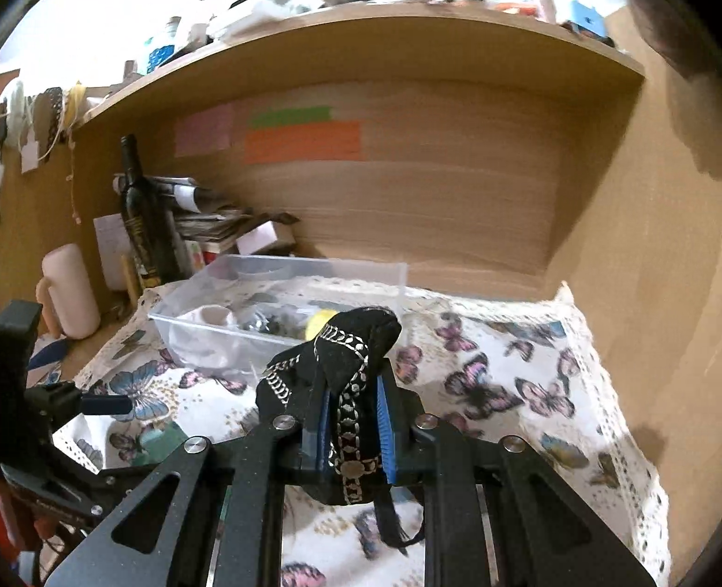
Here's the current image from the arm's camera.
I'm wondering how far the surface at (175,83) is from the dark bottle located at (139,212).
A) 19.4 centimeters
B) 9.5 centimeters
A)
I'm wondering how far the surface at (202,170) is from the surface at (210,164).
A) 5.7 centimeters
B) 27.1 centimeters
C) 2.6 centimeters
D) 12.4 centimeters
C)
I'm wondering how far the surface at (177,330) is from the surface at (358,104).
A) 26.0 centimeters
B) 38.8 centimeters
C) 57.8 centimeters
B)
I'm wondering how far the surface at (203,415) is from the surface at (265,167).
A) 39.6 centimeters
B) 21.8 centimeters
A)
